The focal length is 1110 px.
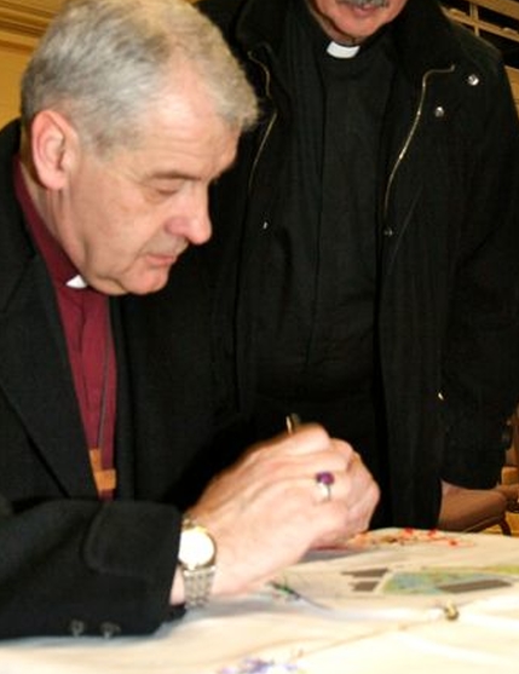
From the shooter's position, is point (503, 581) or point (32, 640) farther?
point (503, 581)

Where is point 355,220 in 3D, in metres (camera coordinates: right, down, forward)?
(0.18, -0.22, 2.06)

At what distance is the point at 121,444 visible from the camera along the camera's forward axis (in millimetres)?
1469

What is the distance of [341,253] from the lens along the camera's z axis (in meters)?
2.05

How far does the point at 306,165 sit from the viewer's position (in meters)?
2.07

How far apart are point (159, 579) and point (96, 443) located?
46cm

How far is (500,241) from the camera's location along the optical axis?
2.27 metres

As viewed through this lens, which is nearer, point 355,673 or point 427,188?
point 355,673

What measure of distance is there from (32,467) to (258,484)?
302 millimetres

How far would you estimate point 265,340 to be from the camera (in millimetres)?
2011

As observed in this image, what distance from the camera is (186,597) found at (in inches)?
42.7

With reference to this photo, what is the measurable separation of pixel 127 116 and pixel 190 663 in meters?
0.63

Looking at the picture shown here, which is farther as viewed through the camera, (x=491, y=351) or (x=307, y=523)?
(x=491, y=351)

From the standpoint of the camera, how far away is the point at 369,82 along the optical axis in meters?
2.12

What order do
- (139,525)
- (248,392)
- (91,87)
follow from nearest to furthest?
1. (139,525)
2. (91,87)
3. (248,392)

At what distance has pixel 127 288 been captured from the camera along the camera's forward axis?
4.73 feet

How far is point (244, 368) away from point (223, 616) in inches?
33.6

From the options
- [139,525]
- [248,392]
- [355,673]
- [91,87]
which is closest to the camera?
[355,673]

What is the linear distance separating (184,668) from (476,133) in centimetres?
148

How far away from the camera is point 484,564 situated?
1360 mm

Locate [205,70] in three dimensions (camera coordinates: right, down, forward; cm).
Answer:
(-6, -32, 131)

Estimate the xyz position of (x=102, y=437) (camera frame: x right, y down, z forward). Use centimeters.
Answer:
(-21, 13, 149)

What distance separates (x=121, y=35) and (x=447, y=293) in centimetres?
106
